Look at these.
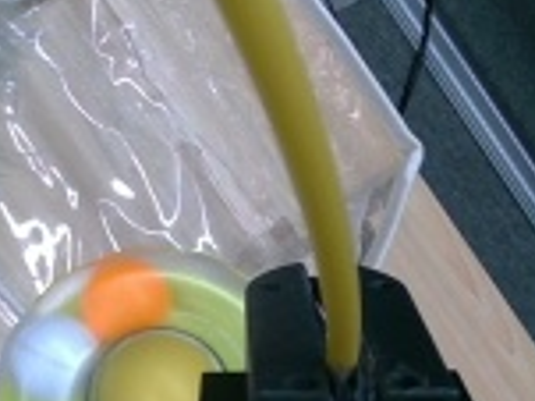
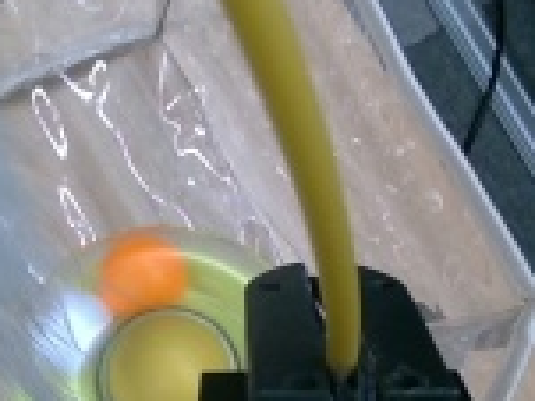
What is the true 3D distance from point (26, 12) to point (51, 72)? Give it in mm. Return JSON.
{"answer_mm": 39}
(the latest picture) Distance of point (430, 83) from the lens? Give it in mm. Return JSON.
{"answer_mm": 1374}
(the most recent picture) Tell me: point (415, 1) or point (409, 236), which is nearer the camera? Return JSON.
{"answer": "point (409, 236)"}
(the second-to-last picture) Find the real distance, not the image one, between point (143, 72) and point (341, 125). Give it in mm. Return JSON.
{"answer_mm": 145}
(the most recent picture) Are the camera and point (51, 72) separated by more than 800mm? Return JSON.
{"answer": false}
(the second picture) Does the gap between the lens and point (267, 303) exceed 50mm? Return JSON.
{"answer": true}
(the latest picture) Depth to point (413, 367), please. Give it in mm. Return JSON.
{"answer_mm": 85}
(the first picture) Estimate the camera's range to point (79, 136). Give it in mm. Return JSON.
{"answer_mm": 497}
